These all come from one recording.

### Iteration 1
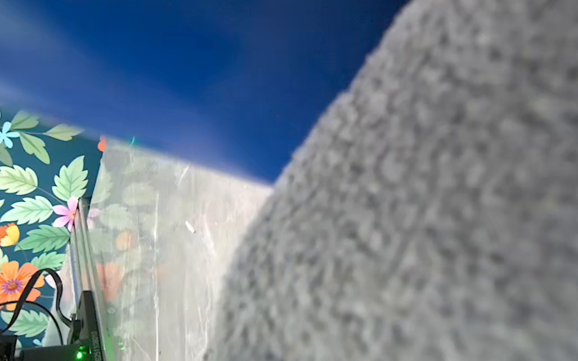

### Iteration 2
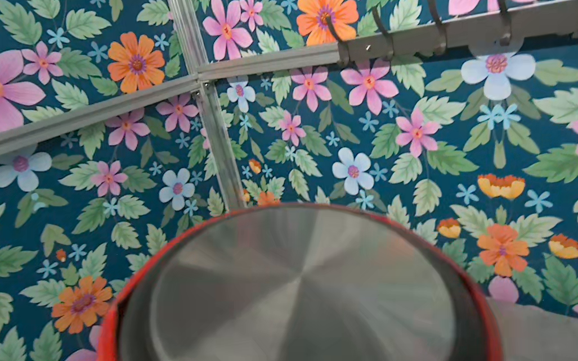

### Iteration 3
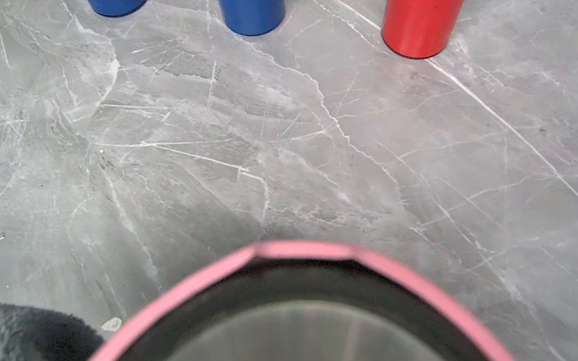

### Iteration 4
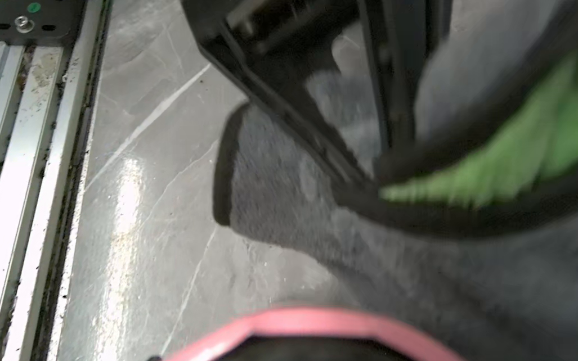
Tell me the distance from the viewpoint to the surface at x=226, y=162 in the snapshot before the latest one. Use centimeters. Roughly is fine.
About 31 centimeters.
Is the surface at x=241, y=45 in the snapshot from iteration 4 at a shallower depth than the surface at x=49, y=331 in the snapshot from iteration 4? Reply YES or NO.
YES
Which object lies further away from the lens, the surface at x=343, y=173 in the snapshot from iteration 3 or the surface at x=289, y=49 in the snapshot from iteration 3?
The surface at x=289, y=49 in the snapshot from iteration 3 is more distant.
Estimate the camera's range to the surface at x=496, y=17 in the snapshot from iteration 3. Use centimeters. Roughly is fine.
The depth is 37 centimeters.
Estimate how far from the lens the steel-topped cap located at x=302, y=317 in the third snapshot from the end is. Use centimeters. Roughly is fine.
It's roughly 6 centimeters from the lens.
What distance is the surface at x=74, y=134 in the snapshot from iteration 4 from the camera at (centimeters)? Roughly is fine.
The surface at x=74, y=134 in the snapshot from iteration 4 sits about 29 centimeters away.
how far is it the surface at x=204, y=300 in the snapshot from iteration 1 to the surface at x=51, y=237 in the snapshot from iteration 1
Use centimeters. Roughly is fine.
approx 55 centimeters
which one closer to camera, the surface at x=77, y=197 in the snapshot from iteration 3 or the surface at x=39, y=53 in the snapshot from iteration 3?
The surface at x=77, y=197 in the snapshot from iteration 3, by the look of it.
